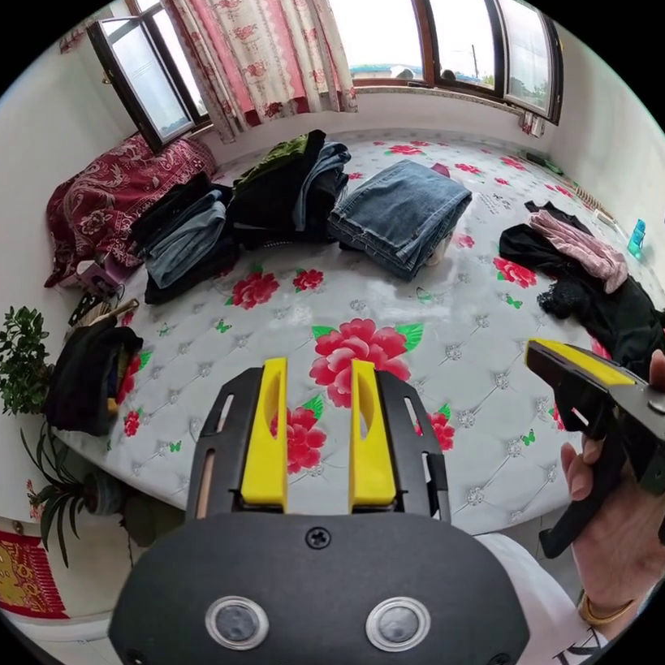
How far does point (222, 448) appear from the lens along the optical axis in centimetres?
6.7

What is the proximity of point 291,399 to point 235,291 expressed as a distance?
363 millimetres

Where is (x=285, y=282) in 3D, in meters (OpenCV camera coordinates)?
(-0.121, -0.130, 0.583)

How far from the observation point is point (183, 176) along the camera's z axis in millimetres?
1023

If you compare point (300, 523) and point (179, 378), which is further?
point (179, 378)

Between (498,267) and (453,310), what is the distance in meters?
0.23

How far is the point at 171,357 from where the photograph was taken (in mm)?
523

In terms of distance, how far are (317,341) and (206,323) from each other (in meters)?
0.32

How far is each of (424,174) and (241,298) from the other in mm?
585

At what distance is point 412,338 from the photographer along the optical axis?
0.44 meters

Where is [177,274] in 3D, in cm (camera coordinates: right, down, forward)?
(-46.4, -18.7, 59.0)

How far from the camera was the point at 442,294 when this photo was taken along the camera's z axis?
490 millimetres

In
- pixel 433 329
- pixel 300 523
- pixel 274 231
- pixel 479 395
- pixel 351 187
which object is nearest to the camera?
pixel 300 523

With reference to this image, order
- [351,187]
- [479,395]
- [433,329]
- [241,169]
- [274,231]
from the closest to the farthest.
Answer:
[479,395] → [433,329] → [274,231] → [351,187] → [241,169]

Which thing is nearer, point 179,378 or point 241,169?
point 179,378

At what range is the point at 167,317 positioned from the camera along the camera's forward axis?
60.9cm

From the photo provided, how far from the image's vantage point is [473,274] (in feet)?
1.68

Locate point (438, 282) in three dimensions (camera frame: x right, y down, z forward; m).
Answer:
(0.249, -0.122, 0.509)

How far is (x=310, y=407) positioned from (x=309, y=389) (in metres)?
0.04

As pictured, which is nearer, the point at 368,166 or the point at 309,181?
the point at 309,181

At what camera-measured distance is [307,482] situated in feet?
1.08

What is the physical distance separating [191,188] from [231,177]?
79.3 centimetres

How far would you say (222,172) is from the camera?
119.7 cm
